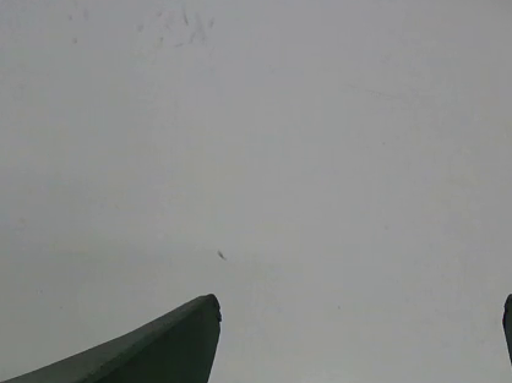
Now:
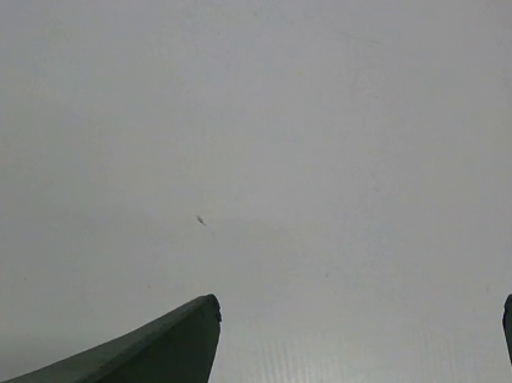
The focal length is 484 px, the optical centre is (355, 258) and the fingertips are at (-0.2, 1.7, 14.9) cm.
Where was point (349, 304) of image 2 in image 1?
[359, 334]
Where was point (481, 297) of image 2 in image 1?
[489, 331]
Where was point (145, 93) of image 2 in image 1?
[171, 142]
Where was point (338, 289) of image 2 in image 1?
[349, 320]
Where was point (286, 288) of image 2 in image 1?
[298, 318]
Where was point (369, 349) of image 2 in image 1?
[380, 378]
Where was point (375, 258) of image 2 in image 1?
[384, 292]
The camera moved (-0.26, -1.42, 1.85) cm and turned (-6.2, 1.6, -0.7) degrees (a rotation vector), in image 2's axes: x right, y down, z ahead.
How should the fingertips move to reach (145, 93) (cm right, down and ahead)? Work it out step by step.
In image 1: (171, 142)
Lens distortion: small
Without the rotation = (171, 142) rotated by (6.2, -1.6, 0.7) degrees = (151, 81)
Disparity in y = 81 - 93 = -12 px
Pixels from centre = 81 - 258 = -177 px
Depth = (focal length · move down - pixels from centre · move ahead) / disparity = (484 · (-1.42) - (-177) · 1.85) / (-12) = (-687.28 - (-327.45)) / (-12) = -359.83 / (-12) = 30.0 cm
Right of the camera = (x - centre x) · depth / focal length = (145 - 355) · 30.0 / 484 = -13.0 cm
Down from the camera = (y - centre y) · depth / focal length = (93 - 258) · 30.0 / 484 = -10.2 cm
From the fingertips = (right, down, depth) - fingertips = (-13.0, -10.2, 30.0) - (-0.2, 1.7, 14.9) = (-12.8, -11.9, 15.1) cm
Between the fingers? no
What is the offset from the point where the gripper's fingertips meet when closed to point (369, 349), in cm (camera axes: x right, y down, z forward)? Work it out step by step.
In image 1: (380, 378)
Lens distortion: small
Without the rotation = (380, 378) rotated by (6.2, -1.6, 0.7) degrees = (365, 324)
Disparity in y = 324 - 349 = -25 px
Pixels from centre = 324 - 258 = 66 px
Depth = (focal length · move down - pixels from centre · move ahead) / disparity = (484 · (-1.42) - 66 · 1.85) / (-25) = (-687.28 - 122.1) / (-25) = -809.38 / (-25) = 32.4 cm
Right of the camera = (x - centre x) · depth / focal length = (369 - 355) · 32.4 / 484 = 0.9 cm
Down from the camera = (y - centre y) · depth / focal length = (349 - 258) · 32.4 / 484 = 6.1 cm
From the fingertips = (right, down, depth) - fingertips = (0.9, 6.1, 32.4) - (-0.2, 1.7, 14.9) = (1.1, 4.4, 17.5) cm
Between the fingers? no
